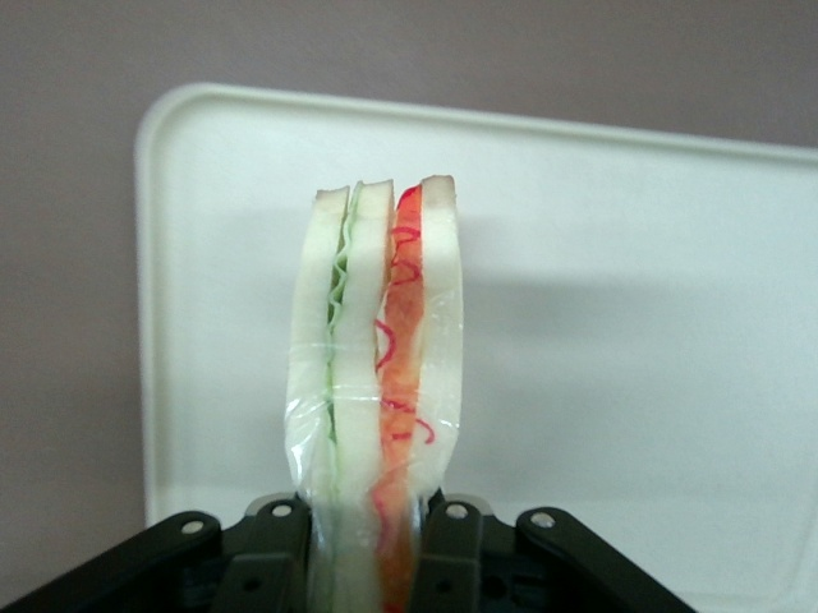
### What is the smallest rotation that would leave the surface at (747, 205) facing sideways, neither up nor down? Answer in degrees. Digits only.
89

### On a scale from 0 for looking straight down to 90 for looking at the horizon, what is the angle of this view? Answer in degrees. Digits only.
12

